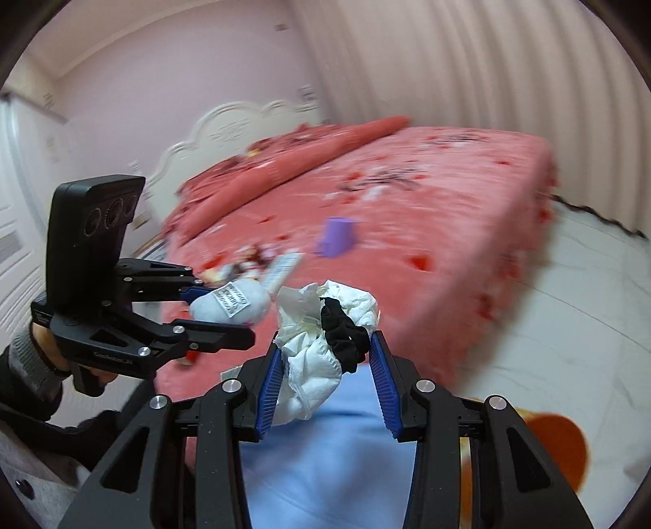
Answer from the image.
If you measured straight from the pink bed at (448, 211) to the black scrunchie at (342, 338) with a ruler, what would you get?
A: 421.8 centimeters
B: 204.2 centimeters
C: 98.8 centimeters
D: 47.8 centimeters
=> D
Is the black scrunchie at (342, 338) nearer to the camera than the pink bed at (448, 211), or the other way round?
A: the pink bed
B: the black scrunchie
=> B
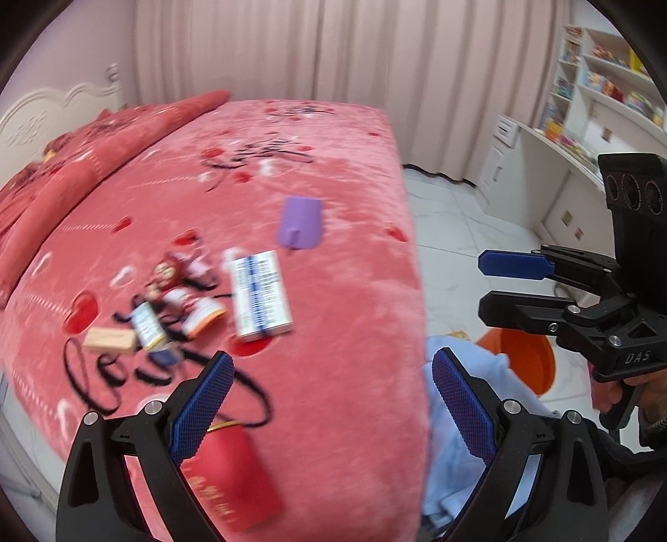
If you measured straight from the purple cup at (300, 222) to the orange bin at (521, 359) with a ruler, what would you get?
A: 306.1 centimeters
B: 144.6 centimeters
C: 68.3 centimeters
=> C
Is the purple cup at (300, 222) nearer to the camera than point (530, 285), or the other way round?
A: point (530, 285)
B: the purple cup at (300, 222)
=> B
